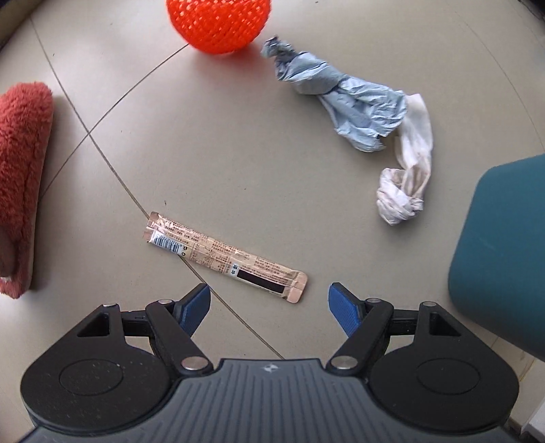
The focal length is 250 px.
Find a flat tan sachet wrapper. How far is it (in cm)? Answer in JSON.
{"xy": [224, 257], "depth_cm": 22.3}
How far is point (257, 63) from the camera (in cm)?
21.6
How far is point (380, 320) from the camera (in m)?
0.081
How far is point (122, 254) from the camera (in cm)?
22.1
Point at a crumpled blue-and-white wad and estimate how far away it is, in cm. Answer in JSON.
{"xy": [360, 112], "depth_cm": 19.4}
